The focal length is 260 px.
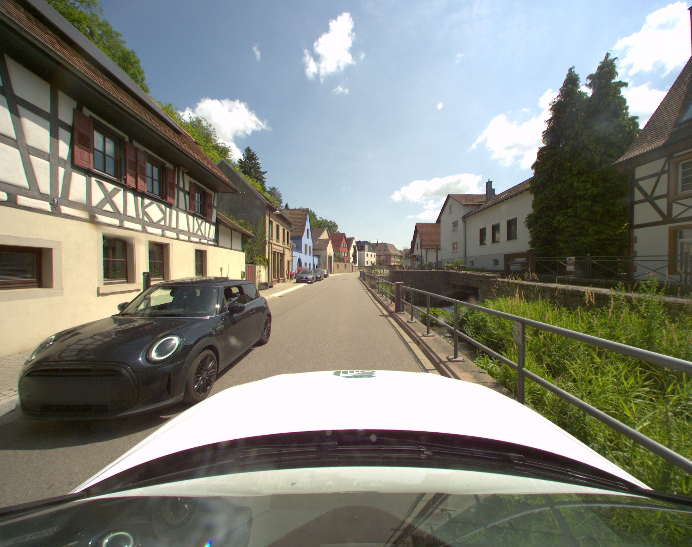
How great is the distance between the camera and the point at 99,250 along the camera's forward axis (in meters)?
5.92

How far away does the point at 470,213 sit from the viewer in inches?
1161

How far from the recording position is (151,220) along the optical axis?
8090 millimetres

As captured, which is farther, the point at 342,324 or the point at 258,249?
the point at 258,249

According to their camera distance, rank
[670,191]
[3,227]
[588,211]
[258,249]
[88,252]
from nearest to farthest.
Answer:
[3,227] → [88,252] → [670,191] → [588,211] → [258,249]

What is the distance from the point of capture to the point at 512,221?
24837mm

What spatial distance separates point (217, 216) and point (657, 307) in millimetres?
15097

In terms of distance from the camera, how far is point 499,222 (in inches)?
941

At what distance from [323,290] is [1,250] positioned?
16.3 meters

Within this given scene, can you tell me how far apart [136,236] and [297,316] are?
5.13 meters

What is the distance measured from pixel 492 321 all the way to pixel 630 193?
11.0 metres

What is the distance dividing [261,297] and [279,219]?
2253 cm

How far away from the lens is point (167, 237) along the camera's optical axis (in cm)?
882

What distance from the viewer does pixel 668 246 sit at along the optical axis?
34.1ft

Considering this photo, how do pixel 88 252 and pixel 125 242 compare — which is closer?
pixel 88 252

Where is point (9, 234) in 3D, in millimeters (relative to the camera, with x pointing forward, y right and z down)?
(4265, -5618, -601)

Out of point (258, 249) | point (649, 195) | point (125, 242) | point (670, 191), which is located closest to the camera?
point (125, 242)

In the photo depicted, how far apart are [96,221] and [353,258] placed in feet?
242

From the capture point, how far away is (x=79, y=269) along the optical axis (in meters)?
5.40

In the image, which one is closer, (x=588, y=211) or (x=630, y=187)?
(x=630, y=187)

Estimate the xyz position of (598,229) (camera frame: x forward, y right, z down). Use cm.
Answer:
(1392, 1330, -225)

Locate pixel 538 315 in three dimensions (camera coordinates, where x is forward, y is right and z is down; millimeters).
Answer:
(6509, 4729, 1068)

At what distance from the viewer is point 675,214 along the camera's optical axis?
400 inches
